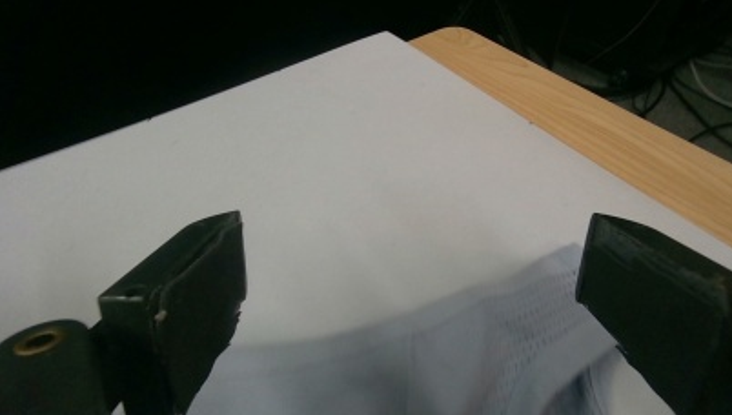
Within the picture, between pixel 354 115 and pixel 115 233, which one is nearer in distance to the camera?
pixel 115 233

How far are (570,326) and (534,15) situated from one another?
133.4cm

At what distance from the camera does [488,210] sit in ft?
0.817

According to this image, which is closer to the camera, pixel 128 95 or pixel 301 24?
pixel 128 95

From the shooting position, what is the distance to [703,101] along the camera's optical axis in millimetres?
1298

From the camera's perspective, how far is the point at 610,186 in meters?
0.253

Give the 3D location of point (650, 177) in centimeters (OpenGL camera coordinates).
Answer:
(20.6, 2.2, -28.1)

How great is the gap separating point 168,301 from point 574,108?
1.197 feet

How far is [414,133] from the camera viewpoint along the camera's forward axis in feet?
1.002

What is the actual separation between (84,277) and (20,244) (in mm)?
62

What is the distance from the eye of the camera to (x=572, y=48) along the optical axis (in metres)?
1.235

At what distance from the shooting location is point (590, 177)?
0.853 ft

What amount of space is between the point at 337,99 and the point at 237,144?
0.308 feet

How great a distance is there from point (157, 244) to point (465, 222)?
0.194 metres

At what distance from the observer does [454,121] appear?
0.311m

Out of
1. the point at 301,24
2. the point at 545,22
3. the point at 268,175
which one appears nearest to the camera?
the point at 268,175

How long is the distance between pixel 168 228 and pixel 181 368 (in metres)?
0.218

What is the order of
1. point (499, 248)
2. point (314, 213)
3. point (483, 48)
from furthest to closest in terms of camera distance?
point (483, 48) > point (314, 213) > point (499, 248)

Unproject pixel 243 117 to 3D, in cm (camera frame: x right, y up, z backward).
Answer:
(-10.4, 7.6, -33.7)

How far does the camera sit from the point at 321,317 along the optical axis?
0.687 ft

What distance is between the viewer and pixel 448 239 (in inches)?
9.32

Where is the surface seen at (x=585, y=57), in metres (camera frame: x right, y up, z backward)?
(0.692, 0.474, -1.234)

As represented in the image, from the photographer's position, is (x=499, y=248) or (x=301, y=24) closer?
(x=499, y=248)
